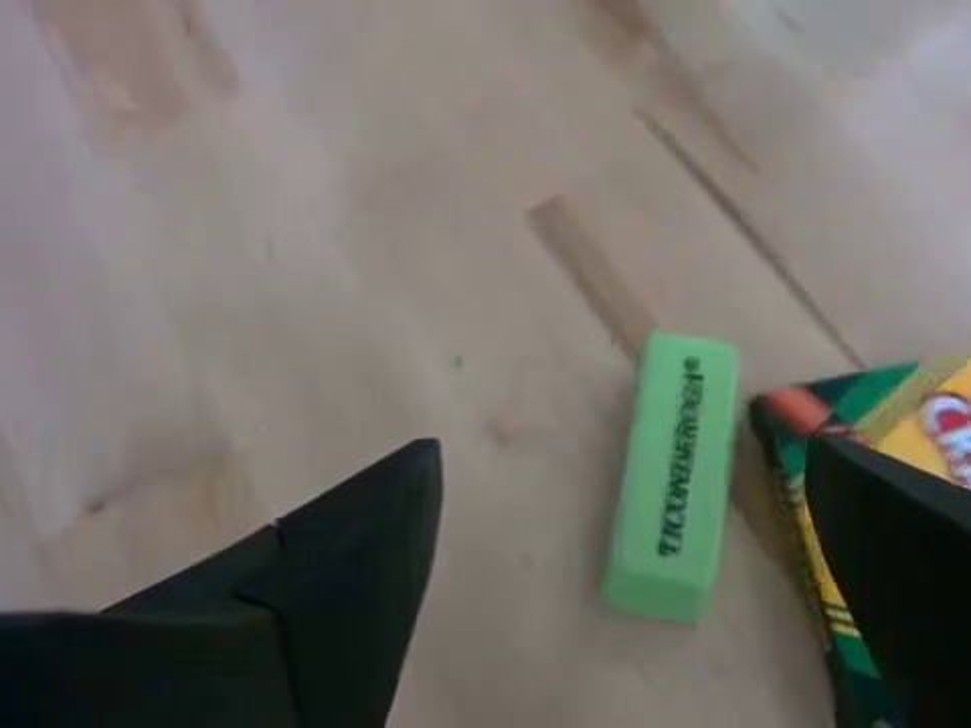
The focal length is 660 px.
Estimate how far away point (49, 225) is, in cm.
17.2
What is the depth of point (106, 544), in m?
0.142
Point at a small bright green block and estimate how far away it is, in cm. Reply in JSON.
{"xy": [670, 480], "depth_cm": 13.6}
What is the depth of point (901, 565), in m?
0.087
